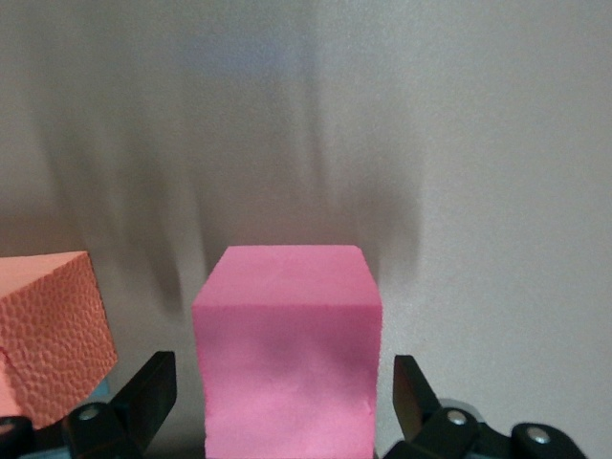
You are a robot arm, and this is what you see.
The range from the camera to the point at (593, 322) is 7.0 in.
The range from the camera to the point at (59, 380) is 5.7 in.
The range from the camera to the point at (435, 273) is 6.7 in.
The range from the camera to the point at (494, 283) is 6.8 in.
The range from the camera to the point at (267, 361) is 4.4 in.
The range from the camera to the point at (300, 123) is 6.0 in.
